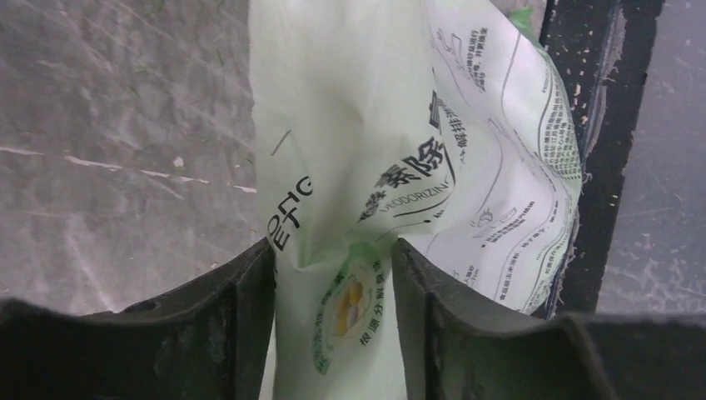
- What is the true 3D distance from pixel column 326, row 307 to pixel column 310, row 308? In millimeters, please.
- 6 millimeters
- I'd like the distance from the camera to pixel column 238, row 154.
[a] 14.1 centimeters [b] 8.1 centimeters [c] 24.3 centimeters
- c
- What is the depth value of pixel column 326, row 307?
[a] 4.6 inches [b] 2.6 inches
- a
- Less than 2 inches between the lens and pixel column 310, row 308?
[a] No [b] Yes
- a
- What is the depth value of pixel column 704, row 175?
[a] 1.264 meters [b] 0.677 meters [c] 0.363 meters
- c
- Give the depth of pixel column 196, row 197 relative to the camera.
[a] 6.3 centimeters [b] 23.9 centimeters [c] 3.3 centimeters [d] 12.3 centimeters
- b
